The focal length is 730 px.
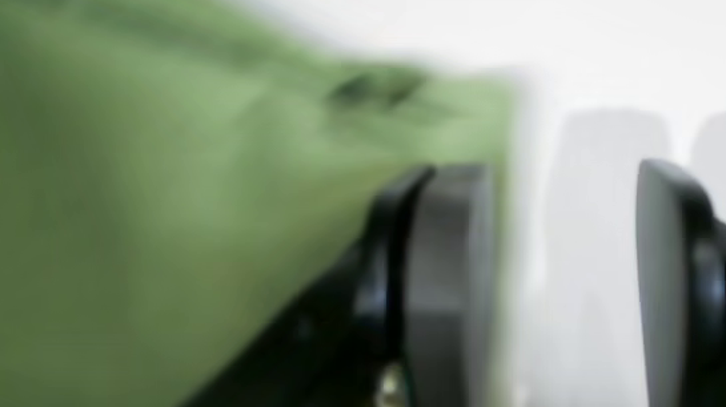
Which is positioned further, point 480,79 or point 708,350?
point 480,79

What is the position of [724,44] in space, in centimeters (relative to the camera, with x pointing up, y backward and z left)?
(3.0, -12.3, -6.6)

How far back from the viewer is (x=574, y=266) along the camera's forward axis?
137mm

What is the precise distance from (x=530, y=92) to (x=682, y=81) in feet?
0.101

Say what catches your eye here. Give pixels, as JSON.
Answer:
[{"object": "T-shirt", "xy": [36, 192]}]

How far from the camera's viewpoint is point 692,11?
12.7 centimetres

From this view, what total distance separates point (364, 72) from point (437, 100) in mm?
19

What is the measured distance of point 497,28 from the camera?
0.488 feet

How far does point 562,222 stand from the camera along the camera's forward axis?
13.9 cm

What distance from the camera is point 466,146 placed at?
15.2cm

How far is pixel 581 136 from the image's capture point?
0.138m

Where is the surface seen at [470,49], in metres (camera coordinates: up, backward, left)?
(0.032, -0.152, -0.023)

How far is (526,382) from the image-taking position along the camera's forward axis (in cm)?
14.3

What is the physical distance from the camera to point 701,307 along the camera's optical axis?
73mm

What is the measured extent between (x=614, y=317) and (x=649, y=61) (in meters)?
0.050
